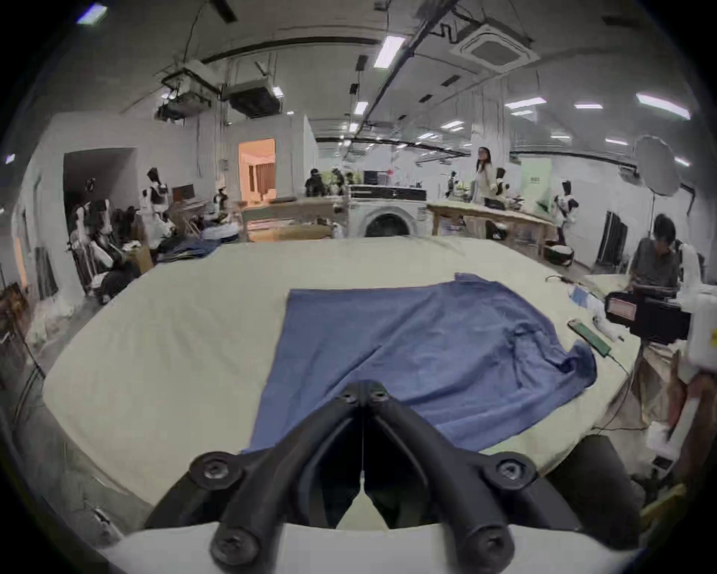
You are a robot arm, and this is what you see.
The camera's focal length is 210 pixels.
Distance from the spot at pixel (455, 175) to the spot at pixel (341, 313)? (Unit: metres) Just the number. 7.152
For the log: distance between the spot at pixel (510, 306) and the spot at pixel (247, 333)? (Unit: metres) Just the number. 0.613
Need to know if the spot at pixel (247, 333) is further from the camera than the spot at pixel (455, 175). No.
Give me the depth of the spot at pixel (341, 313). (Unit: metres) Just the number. 0.456
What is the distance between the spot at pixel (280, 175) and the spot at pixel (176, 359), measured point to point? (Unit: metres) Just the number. 6.411
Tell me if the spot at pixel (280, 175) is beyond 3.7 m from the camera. Yes.
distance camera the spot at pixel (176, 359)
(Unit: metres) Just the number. 0.296
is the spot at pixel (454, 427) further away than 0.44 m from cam No.
